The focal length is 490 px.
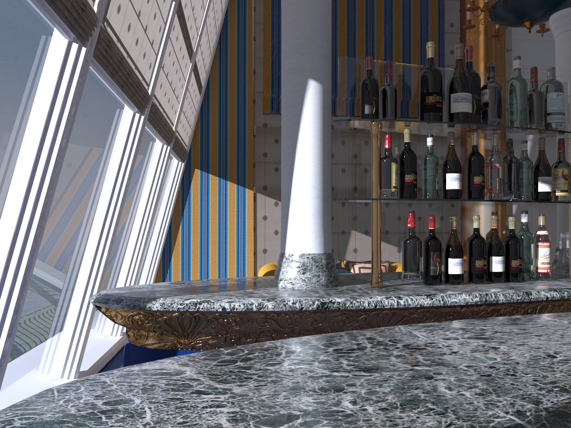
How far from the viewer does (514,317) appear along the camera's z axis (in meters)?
1.12

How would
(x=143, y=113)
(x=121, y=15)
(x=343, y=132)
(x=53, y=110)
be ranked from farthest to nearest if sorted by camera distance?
(x=143, y=113)
(x=121, y=15)
(x=53, y=110)
(x=343, y=132)

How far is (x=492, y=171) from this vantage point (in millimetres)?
1771

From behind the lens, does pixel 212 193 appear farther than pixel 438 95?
Yes

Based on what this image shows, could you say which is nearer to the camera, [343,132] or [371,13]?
[343,132]

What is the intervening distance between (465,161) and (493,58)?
4439mm

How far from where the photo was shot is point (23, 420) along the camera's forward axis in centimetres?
53

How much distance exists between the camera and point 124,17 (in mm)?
2909

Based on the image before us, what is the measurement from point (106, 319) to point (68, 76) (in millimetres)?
9452

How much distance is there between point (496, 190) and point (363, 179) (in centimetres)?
48

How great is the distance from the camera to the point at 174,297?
1.43 metres

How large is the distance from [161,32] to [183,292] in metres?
2.94

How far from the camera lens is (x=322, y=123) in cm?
168

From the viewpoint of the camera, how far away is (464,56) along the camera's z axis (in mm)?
5768

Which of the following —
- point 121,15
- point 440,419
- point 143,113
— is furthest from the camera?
point 143,113

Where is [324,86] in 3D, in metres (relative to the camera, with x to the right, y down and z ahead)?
(0.10, -0.46, 1.69)

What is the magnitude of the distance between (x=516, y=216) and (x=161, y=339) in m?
1.43

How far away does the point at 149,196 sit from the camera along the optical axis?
17.6 ft

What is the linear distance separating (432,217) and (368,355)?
1052 millimetres

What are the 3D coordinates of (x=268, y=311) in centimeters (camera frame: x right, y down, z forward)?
(-8, 26, 141)

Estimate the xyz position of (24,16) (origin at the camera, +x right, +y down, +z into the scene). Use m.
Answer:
(-12.18, -9.08, 22.19)

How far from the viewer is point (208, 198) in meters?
6.95

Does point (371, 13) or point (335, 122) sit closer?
point (335, 122)
